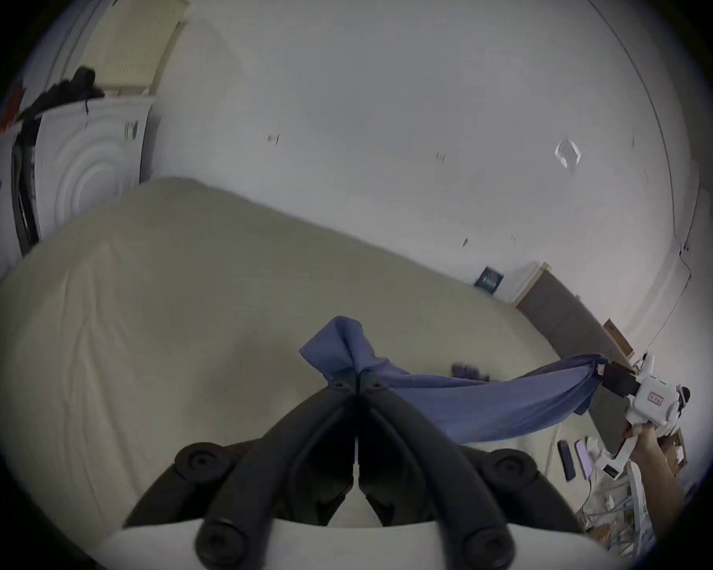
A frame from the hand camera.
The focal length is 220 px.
| more distant of the spot at (529,311) / the spot at (296,172) | The spot at (529,311). |
| Euclidean the spot at (265,159)–the spot at (529,311) | 155.9 centimetres. |
| the spot at (273,278) camera depth | 48.3 centimetres. |
| est. distance the spot at (246,418) to the spot at (288,265) | 38.5 centimetres. |
| deeper of the spot at (246,418) and the spot at (466,318) | The spot at (466,318). |
| the spot at (466,318) to the spot at (296,172) dist | 85.8 centimetres. |
| the spot at (288,265) observed depth | 55.0 centimetres. |
| depth at the spot at (265,159) | 75.6 centimetres. |
